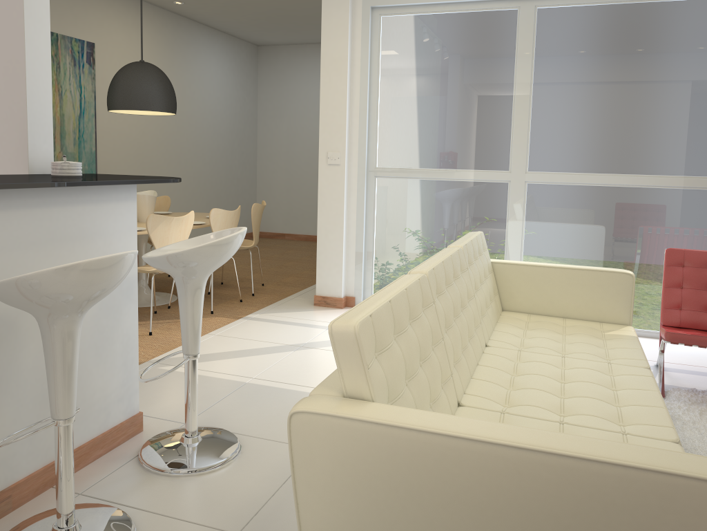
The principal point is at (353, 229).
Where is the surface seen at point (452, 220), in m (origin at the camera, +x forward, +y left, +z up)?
(5.27, -0.85, 0.07)

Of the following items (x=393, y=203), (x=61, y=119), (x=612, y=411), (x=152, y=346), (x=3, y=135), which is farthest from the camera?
(x=61, y=119)

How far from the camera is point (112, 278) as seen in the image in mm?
1896

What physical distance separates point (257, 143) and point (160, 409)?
7520 millimetres

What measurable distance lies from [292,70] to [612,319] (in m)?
7.60

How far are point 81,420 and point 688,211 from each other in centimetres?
435

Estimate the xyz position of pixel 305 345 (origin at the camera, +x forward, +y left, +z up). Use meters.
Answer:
(4.39, 0.34, -0.83)

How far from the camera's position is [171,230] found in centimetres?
464

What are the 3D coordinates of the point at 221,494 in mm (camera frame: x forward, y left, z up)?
(2411, 522, -1042)

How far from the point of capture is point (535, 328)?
335 centimetres

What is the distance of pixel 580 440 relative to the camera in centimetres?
128

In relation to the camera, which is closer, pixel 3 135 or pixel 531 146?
pixel 3 135

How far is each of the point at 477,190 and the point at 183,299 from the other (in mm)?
3174

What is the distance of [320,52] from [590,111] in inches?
230

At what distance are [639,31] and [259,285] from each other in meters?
4.22

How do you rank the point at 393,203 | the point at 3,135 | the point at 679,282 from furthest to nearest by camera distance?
the point at 393,203, the point at 679,282, the point at 3,135

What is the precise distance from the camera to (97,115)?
22.3 ft

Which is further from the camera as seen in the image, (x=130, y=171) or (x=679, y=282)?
(x=130, y=171)

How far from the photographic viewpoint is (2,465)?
2.21 m

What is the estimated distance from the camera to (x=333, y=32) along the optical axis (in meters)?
5.30

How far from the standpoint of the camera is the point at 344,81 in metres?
5.31

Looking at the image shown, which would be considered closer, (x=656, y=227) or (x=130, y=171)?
(x=656, y=227)

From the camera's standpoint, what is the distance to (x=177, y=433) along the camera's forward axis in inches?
111
